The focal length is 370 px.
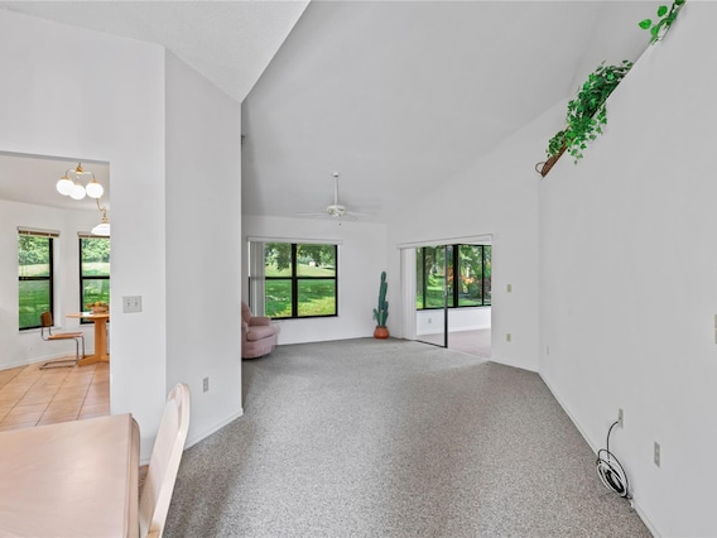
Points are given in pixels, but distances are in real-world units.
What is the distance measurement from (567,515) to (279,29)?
3.33 m

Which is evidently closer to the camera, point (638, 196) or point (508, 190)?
point (638, 196)

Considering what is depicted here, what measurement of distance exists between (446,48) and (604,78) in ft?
5.26

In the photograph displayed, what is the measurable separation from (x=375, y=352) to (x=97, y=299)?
450 cm

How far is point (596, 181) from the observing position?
2.72m

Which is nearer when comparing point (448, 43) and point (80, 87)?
point (80, 87)

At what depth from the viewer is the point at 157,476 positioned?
4.46ft

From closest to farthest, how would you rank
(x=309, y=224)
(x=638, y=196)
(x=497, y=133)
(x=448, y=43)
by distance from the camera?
(x=638, y=196) → (x=448, y=43) → (x=497, y=133) → (x=309, y=224)

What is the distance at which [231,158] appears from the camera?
130 inches

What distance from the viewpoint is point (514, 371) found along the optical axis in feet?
15.8

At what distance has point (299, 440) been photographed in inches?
113

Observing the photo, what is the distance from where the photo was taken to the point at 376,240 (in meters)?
7.32

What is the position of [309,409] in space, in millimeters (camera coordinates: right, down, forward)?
(-459, 1333, 3515)

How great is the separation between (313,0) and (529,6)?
196 cm

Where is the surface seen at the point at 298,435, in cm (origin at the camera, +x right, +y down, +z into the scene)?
(-48, 132, 296)

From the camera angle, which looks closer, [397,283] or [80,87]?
[80,87]

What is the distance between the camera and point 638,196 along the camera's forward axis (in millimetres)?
2068

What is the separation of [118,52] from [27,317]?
4.66m

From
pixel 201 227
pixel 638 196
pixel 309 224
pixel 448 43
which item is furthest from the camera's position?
pixel 309 224

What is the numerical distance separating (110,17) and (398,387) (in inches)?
157

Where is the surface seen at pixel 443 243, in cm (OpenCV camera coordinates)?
(140, -42, 610)

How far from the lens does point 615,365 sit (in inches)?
93.5

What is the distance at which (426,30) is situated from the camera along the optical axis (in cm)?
340
